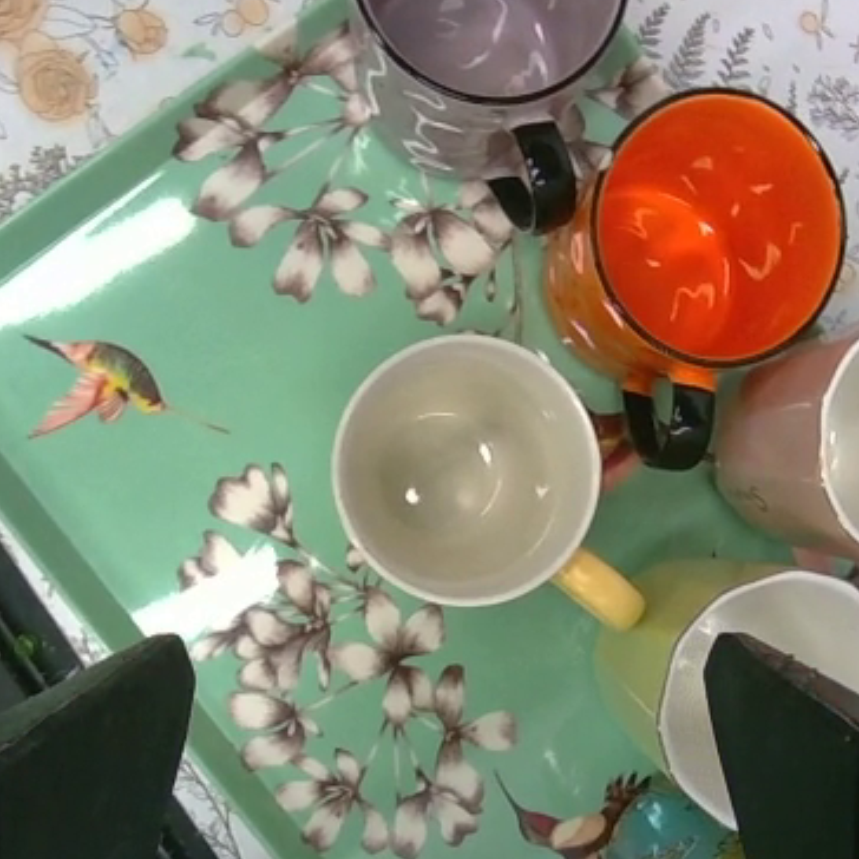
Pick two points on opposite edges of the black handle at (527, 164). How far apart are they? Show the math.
True size: about 3.3 cm
Edges: (514, 131), (553, 227)
Size in the image = sqrt((553 - 514)^2 + (227 - 131)^2) = 104 px
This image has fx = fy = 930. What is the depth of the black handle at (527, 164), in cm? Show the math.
Distance from the camera = focal length * true size / size in the image = 930 * 3.3 / 104 = 29.5 cm
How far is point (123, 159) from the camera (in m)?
0.347
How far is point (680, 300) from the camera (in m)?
0.378
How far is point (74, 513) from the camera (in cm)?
36.3
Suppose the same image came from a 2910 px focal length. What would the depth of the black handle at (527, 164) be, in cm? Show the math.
Distance from the camera = focal length * true size / size in the image = 2910 * 3.3 / 104 = 92.3 cm
